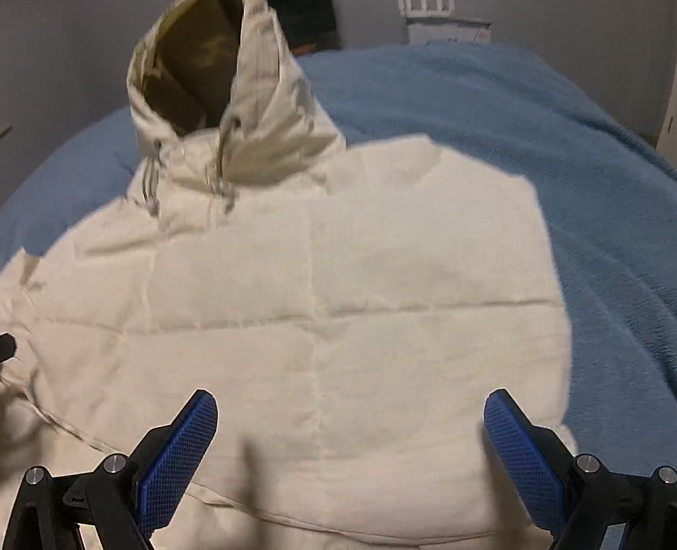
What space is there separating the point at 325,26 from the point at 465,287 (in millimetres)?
1595

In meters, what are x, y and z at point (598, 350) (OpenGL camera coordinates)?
(0.158, -0.042, -0.152)

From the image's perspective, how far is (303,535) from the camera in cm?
11.2

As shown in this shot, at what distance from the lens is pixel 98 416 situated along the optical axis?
0.525 feet

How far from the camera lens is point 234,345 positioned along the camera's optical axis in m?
0.17

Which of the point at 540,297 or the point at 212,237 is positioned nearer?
the point at 540,297

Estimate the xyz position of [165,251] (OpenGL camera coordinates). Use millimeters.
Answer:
(-141, 22, -244)

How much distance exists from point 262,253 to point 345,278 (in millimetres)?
59

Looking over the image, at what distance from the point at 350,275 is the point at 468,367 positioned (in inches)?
3.11

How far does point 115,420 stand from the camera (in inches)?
6.17

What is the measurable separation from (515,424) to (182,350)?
17.4 centimetres

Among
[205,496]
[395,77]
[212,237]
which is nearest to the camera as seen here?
[205,496]

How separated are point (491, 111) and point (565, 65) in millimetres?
1590

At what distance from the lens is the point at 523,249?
0.17 m

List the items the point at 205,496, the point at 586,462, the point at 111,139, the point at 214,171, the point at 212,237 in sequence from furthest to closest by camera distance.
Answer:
1. the point at 111,139
2. the point at 214,171
3. the point at 212,237
4. the point at 205,496
5. the point at 586,462

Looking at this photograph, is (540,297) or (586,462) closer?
(586,462)

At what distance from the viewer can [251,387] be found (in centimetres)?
15.5

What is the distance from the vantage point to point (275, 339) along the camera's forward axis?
168 millimetres

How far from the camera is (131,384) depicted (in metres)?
0.17

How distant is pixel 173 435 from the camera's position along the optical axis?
0.261 feet

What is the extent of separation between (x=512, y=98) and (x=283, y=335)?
39.0 cm

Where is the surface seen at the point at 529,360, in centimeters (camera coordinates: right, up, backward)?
(9.0, -3.9, -13.3)

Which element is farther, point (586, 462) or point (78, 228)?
point (78, 228)
